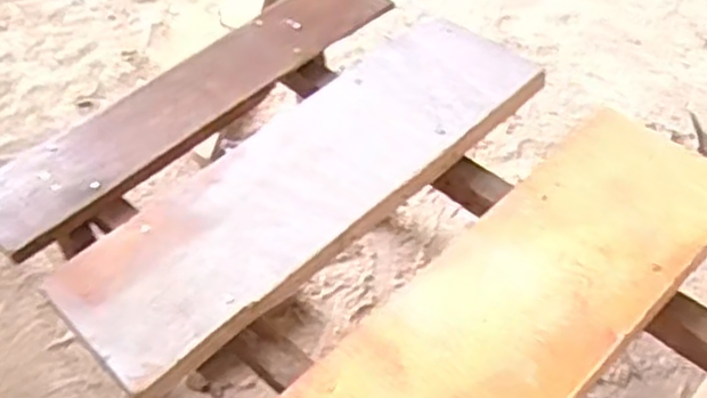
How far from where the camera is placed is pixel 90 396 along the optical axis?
69.8 cm

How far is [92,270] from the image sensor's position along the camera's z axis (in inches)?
19.65

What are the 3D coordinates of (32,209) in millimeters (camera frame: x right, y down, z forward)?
(-215, 7, 544)

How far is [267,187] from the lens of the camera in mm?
528

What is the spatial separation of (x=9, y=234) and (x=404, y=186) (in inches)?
10.23

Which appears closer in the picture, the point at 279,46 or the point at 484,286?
the point at 484,286

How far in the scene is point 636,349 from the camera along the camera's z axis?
69.3 centimetres

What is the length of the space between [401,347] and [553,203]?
0.138 meters

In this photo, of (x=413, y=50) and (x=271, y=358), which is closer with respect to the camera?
(x=271, y=358)

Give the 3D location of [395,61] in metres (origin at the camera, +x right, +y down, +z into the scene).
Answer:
(0.031, -0.104, 0.600)

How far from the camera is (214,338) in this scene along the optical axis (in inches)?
18.34

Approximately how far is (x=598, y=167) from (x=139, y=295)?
295 mm

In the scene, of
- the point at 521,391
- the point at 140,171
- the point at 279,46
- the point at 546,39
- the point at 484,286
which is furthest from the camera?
the point at 546,39

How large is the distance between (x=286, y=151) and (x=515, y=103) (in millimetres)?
169

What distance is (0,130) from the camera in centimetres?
93.0

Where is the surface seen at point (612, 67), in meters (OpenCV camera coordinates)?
(0.297, -0.150, 0.906)

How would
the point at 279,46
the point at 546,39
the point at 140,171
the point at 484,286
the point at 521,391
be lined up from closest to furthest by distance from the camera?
the point at 521,391, the point at 484,286, the point at 140,171, the point at 279,46, the point at 546,39

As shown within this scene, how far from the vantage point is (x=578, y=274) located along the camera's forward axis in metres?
0.463

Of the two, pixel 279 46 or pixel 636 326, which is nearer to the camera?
pixel 636 326

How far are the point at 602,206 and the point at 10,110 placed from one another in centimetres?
72.8

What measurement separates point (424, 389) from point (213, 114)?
271mm

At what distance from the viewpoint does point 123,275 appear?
497mm

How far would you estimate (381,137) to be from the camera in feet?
1.794
